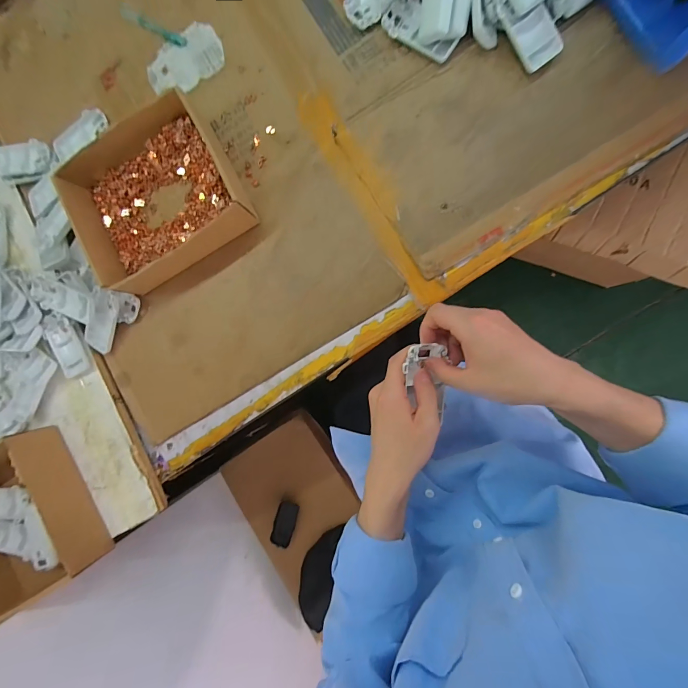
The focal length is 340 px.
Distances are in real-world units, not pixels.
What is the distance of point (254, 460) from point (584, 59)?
3.122 feet

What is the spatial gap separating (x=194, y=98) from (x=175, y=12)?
0.434ft

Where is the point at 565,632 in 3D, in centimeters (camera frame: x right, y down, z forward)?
(13.9, 18.1, 22.2)

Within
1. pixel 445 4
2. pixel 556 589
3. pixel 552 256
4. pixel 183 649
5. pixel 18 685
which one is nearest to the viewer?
pixel 556 589

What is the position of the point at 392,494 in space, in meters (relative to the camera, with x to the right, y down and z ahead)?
(0.046, 0.146, 0.337)

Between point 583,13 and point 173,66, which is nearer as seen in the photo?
point 583,13

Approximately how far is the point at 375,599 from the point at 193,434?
31.5cm

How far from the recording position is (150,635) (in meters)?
0.60

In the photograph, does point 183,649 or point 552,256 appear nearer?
point 183,649

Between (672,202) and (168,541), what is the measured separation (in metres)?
1.27

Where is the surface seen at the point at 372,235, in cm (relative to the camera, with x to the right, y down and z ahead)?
(3.5, -13.9, 43.5)

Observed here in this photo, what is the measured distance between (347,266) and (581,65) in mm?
349

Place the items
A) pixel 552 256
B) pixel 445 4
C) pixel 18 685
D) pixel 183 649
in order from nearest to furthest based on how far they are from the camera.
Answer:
pixel 445 4 < pixel 18 685 < pixel 183 649 < pixel 552 256

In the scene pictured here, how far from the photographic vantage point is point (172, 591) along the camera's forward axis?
2.136 feet

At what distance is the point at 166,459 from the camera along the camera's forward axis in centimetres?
50.1

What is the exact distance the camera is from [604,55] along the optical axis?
38.4 cm

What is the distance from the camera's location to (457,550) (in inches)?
16.46

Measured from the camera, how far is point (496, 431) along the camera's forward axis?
18.12 inches

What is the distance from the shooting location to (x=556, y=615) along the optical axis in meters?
0.23

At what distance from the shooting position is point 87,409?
49.1cm

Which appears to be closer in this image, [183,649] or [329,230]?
[329,230]

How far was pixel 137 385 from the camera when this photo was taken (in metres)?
0.50

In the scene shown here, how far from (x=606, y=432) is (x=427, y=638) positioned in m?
0.24
